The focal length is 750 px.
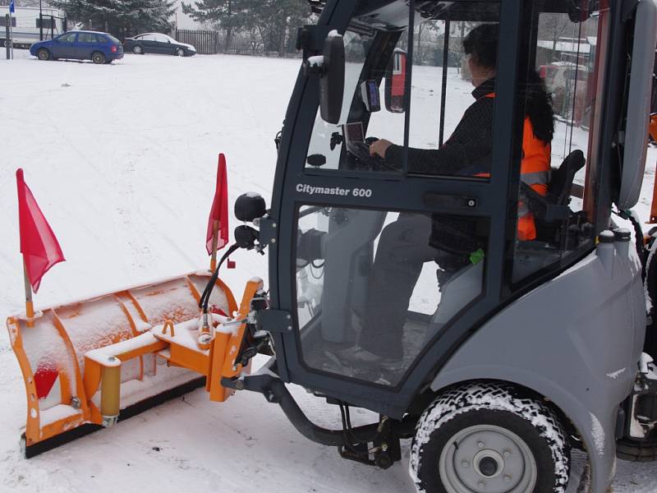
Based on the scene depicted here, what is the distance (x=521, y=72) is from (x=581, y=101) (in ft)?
1.34

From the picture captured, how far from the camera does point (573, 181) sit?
3.03 meters

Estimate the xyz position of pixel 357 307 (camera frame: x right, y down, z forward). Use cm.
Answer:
(12, 26, 319)

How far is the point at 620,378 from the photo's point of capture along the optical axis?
117 inches

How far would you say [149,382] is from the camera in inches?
160

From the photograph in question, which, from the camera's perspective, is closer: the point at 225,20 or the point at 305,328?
the point at 305,328

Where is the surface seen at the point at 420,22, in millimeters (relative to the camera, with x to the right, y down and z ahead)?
(345, -835, 2812)

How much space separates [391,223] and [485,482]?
1.11 m

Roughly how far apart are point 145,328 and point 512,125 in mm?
2278

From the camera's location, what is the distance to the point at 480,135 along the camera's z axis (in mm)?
2836

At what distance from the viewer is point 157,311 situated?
13.9ft

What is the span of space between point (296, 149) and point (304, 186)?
0.15m

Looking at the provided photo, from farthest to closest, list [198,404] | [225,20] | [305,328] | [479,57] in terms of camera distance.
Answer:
[225,20], [198,404], [305,328], [479,57]

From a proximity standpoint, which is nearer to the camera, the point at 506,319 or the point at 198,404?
the point at 506,319

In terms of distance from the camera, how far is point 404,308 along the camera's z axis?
3.10 m

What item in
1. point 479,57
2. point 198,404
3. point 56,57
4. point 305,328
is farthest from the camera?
point 56,57

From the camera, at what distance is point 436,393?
10.5ft

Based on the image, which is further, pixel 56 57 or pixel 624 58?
pixel 56 57

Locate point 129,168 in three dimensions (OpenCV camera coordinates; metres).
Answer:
(-2.61, -1.02, 9.89)

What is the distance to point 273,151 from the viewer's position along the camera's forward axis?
37.8 ft

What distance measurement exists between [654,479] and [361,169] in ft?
6.64

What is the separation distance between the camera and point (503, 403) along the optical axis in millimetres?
2930

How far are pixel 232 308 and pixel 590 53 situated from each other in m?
2.48
